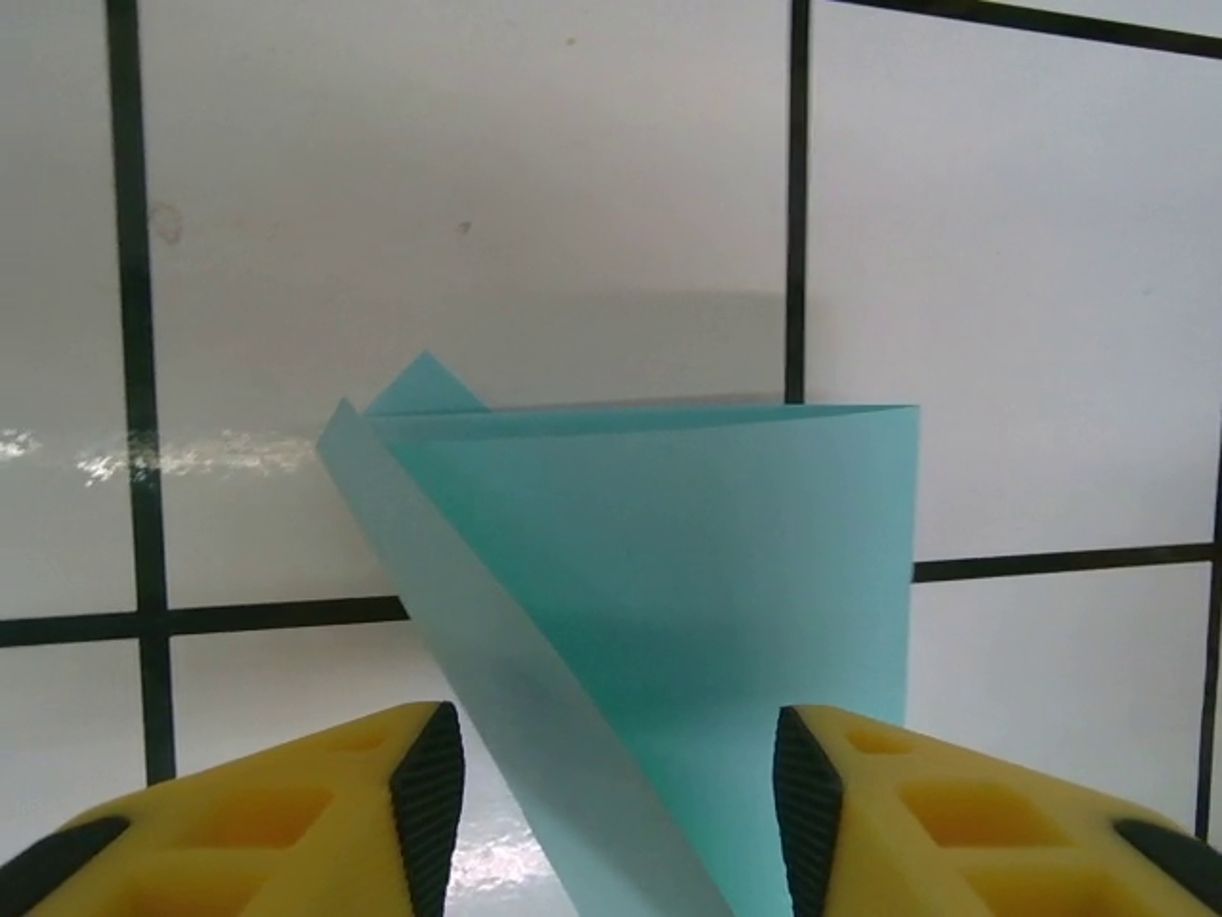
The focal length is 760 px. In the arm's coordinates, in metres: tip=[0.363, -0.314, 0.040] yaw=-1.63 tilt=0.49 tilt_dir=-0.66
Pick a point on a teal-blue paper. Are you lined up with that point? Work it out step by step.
Teal-blue paper: at (684, 572)
Where the gripper would land: (563, 663)
Offset right in the picture ≈ 0.020 m
Offset up in the picture ≈ 0.014 m
Picture right, in the arm's axes = (cos(yaw), sin(yaw)) = (cos(-1.63), sin(-1.63)) = (-0.059, -0.998)
Picture up, in the arm's axes = (-sin(yaw), cos(yaw)) = (0.998, -0.059)
Move = offset right * picture right + offset up * picture up = 0.020 * (-0.059, -0.998) + 0.014 * (0.998, -0.059) = (0.013, -0.021) m
Goal = tip + move = (0.363, -0.314) + (0.013, -0.021) = (0.376, -0.335) m
Length of the move = sqrt(0.013^2 + (-0.021)^2) = 0.025 m
Lined up (within 0.02 m)? 0.025 >= 0.02, so no
